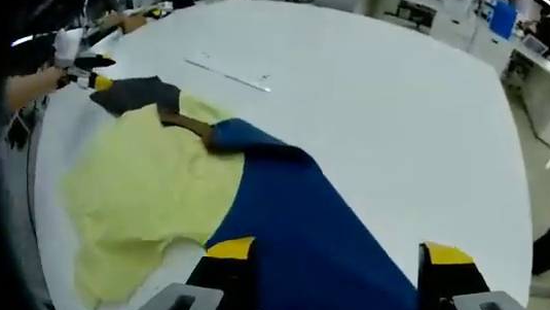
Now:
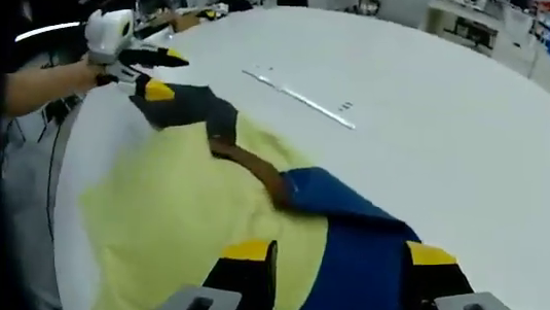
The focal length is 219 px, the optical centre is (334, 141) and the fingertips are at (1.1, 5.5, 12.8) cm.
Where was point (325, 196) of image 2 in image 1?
[241, 136]
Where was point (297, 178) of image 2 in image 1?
[221, 126]
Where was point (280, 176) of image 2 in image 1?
[210, 128]
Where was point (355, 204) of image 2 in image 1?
[263, 138]
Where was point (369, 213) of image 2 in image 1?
[271, 143]
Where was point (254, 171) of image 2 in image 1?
[193, 129]
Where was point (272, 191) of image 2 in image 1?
[205, 140]
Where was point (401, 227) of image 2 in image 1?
[299, 154]
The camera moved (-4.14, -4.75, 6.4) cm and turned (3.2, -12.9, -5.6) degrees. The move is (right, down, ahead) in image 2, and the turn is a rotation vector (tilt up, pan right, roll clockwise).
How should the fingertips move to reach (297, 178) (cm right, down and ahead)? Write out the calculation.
In image 1: (221, 126)
Lens distortion: large, but it mostly cancels out here
With the camera's turn undone = (221, 126) rotated by (-3.2, 12.9, 5.6) degrees = (279, 131)
Disparity in y = 131 - 178 = -47 px
Pixels from centre = 131 - 141 = -10 px
Depth = (focal length × move down - pixels from centre × move ahead) / disparity = (219 × (-4.75) - (-10) × 6.4) / (-47) = (-1040.25 - (-64)) / (-47) = -976.25 / (-47) = 20.8 cm
Right of the camera = (x - centre x) × depth / focal length = (297 - 334) × 20.8 / 219 = -3.5 cm
Down from the camera = (y - centre y) × depth / focal length = (178 - 141) × 20.8 / 219 = 3.5 cm
Offset = (right, down, depth) - fingertips = (-3.5, 3.5, 20.8) - (1.1, 5.5, 12.8) = (-4.6, -2.0, 8.0) cm
If I closed now, would that point be between the fingertips? no
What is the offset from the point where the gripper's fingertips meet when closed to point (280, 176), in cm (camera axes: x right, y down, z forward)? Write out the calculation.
In image 1: (210, 128)
Lens distortion: too large to triangulate
Estimated depth ≈ 20.4 cm
Right of the camera ≈ -5.2 cm
Down from the camera ≈ 3.3 cm
Offset = (right, down, depth) - fingertips = (-5.2, 3.3, 20.4) - (1.1, 5.5, 12.8) = (-6.3, -2.2, 7.6) cm
If I closed now, would that point be between the fingertips? no
